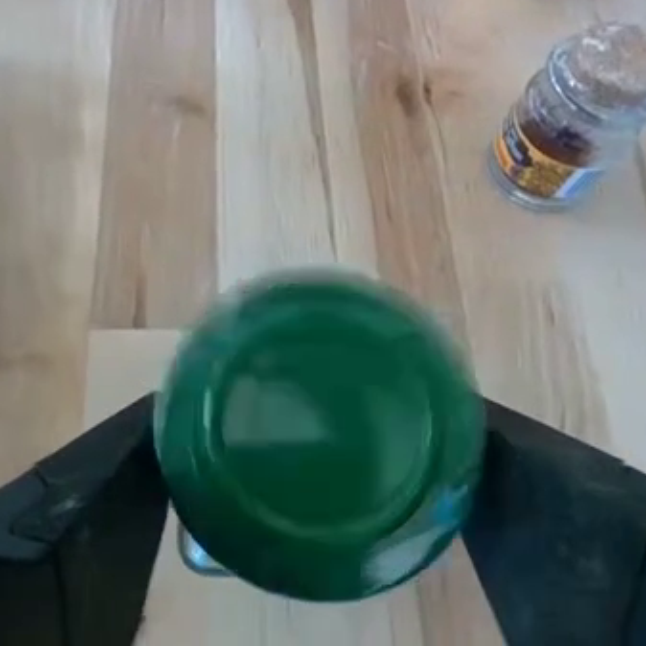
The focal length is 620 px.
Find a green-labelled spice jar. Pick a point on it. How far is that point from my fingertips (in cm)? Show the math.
Where the fingertips would meet: pixel (299, 415), depth ≈ 11.0 cm
Green-labelled spice jar: pixel (321, 422), depth ≈ 7.9 cm
Ahead = object depth - fingertip depth = 7.9 - 11.0 = -3.1 cm
Right of the fingertips ≈ 0.0 cm
Down from the fingertips ≈ -0.4 cm
Total distance = √(ahead² + right² + down²) = √((-3.1)² + 0.0² + (-0.4)²) = 3.1 cm
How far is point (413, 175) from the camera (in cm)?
24.4
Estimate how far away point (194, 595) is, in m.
0.179
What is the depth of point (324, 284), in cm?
8.4
